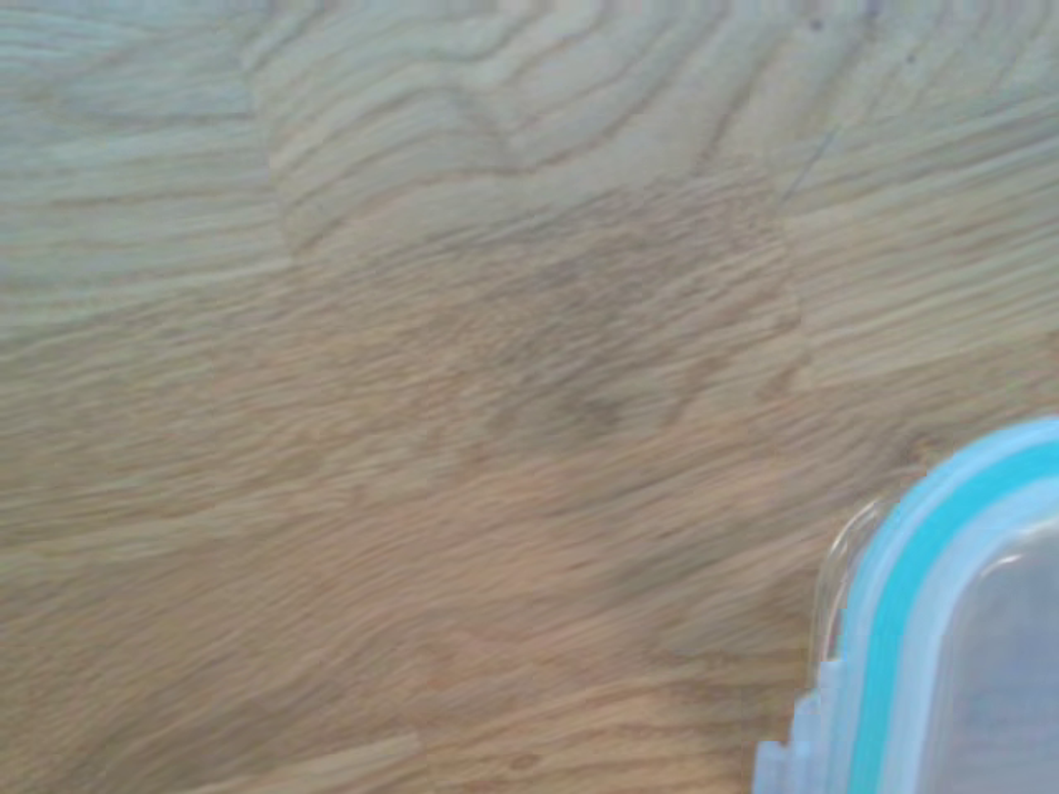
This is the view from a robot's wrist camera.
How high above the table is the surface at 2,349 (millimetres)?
0
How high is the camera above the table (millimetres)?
208
